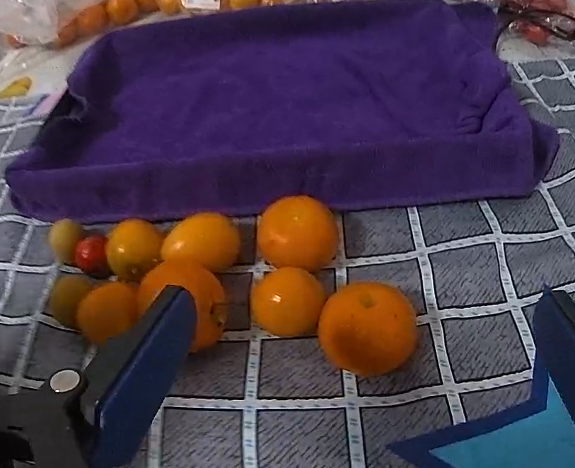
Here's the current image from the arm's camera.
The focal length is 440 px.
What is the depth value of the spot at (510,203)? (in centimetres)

22.6 centimetres

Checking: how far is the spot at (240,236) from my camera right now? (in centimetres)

24.1 centimetres

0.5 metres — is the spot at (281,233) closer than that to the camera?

yes

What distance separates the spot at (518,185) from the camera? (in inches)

8.7 inches

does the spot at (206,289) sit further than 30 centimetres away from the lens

no

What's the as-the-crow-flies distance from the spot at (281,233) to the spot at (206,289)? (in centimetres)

4.6 centimetres

